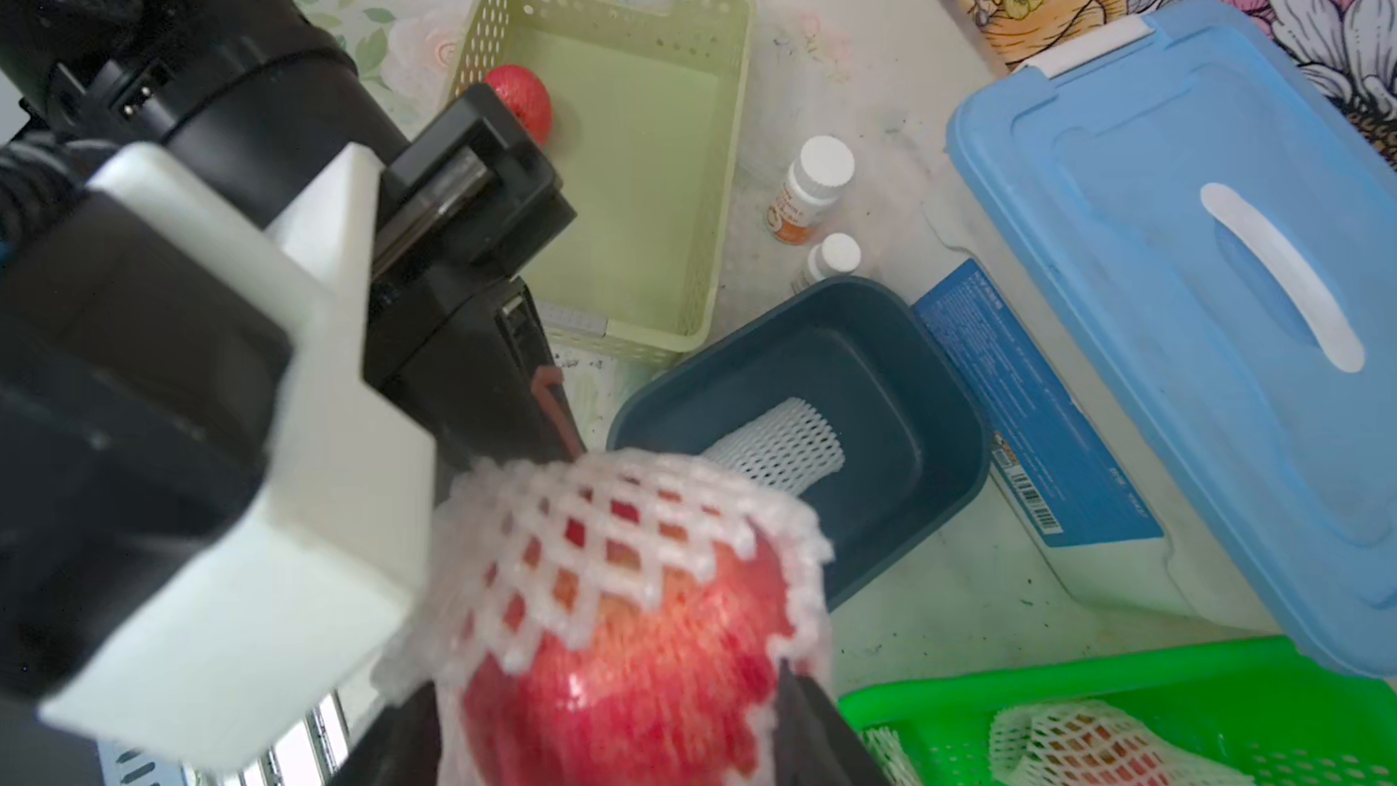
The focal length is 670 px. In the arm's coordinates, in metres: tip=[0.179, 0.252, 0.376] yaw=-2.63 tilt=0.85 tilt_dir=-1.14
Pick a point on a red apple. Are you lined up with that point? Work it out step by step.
Red apple: pixel (630, 691)
Going straight down, the gripper lands at: (609, 705)
Gap right in the image ~ 0.002 m
Gap up in the image ~ 0.002 m
Image right, in the arm's axes = (cos(yaw), sin(yaw)) = (cos(-2.63), sin(-2.63)) = (-0.872, -0.490)
Image up, in the arm's axes = (-sin(yaw), cos(yaw)) = (0.490, -0.872)
Move = gap right * image right + gap up * image up = 0.002 * (-0.872, -0.490) + 0.002 * (0.490, -0.872) = (-0.001, -0.003) m
New position = tip + move = (0.179, 0.252) + (-0.001, -0.003) = (0.178, 0.249) m
Length of the move = sqrt((-0.001)**2 + (-0.003)**2) = 0.003 m
Lined up (within 0.02 m)? 0.003 < 0.02, so yes
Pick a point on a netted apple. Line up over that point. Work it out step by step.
Netted apple: pixel (1105, 773)
Going straight down, the gripper lands at: (609, 705)
Gap right in the image ~ 0.317 m
Gap up in the image ~ -0.066 m
Image right, in the arm's axes = (cos(yaw), sin(yaw)) = (cos(-2.63), sin(-2.63)) = (-0.872, -0.490)
Image up, in the arm's axes = (-sin(yaw), cos(yaw)) = (0.490, -0.872)
Move = gap right * image right + gap up * image up = 0.317 * (-0.872, -0.490) + (-0.066) * (0.490, -0.872) = (-0.309, -0.098) m
New position = tip + move = (0.179, 0.252) + (-0.309, -0.098) = (-0.130, 0.154) m
Length of the move = sqrt((-0.309)**2 + (-0.098)**2) = 0.324 m
Lined up already (within 0.02 m)? 0.324 >= 0.02, so no
